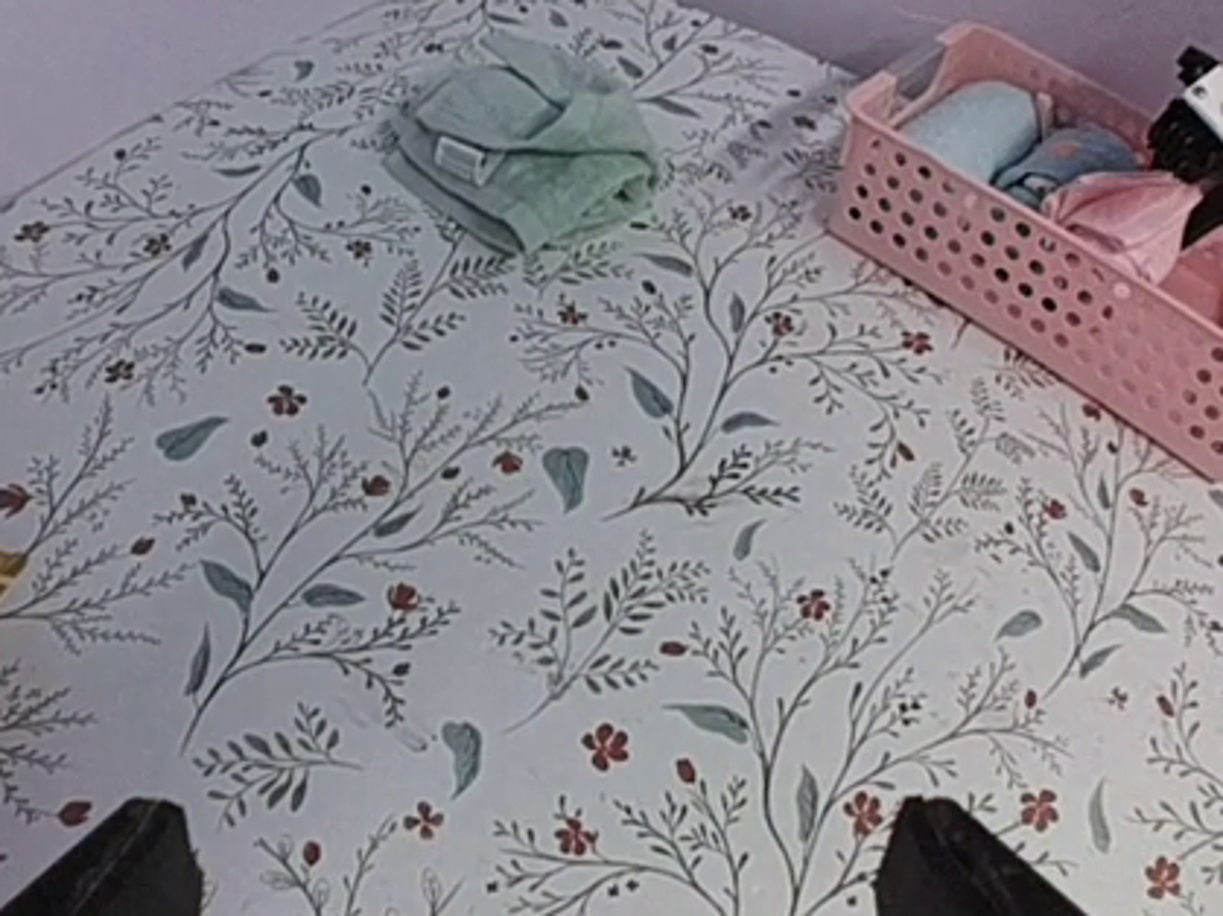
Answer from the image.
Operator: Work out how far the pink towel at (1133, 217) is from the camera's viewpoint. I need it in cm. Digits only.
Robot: 45.0
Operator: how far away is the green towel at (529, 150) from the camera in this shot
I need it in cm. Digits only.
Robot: 49.5
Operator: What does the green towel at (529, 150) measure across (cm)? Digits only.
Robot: 13.1
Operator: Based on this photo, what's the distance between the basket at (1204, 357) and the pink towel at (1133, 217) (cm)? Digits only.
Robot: 8.3
